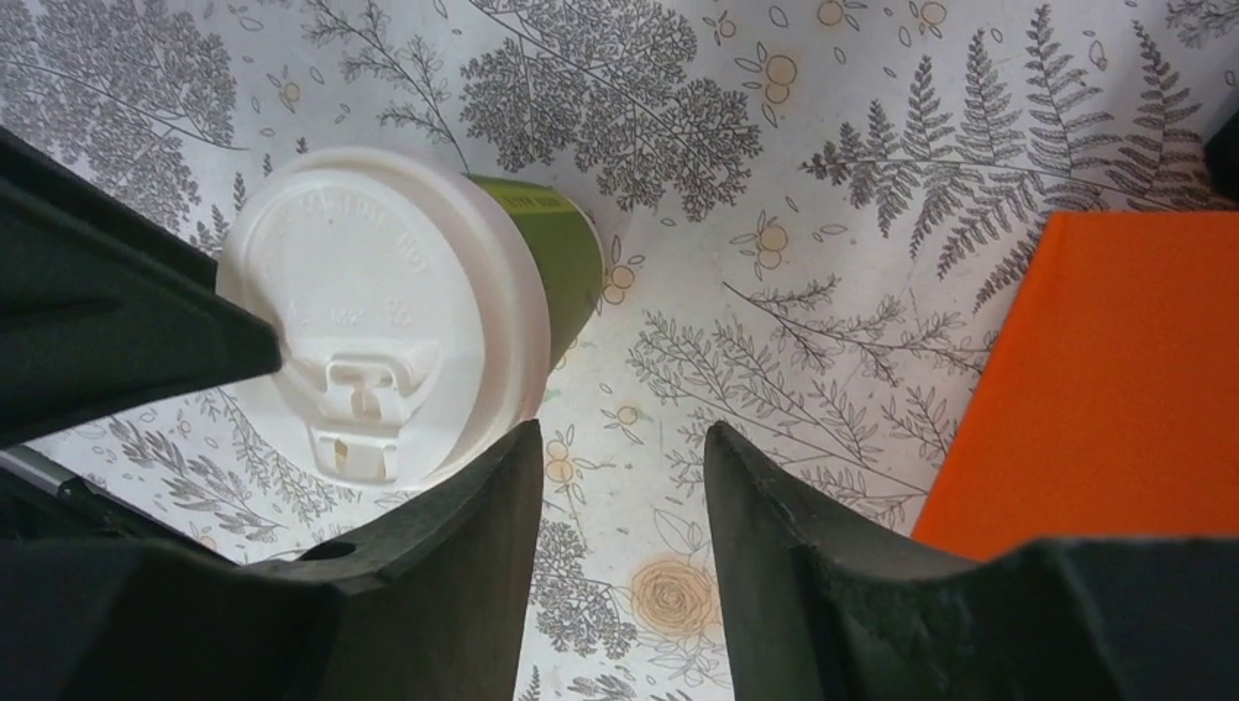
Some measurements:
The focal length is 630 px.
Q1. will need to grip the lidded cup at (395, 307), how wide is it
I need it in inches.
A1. 3.4 inches

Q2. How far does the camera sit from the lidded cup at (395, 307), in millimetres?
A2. 147 millimetres

